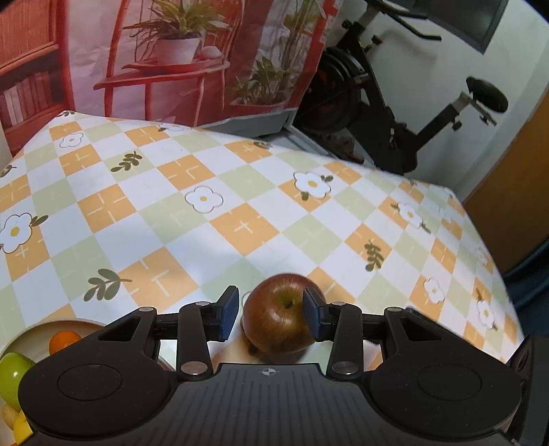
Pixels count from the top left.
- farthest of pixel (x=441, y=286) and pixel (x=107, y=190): pixel (x=441, y=286)
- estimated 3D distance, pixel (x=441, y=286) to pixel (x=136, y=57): 0.84 metres
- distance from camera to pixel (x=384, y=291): 0.27 metres
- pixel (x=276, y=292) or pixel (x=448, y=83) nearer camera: pixel (x=276, y=292)
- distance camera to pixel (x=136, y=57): 0.50 metres
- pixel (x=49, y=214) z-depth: 0.21 metres
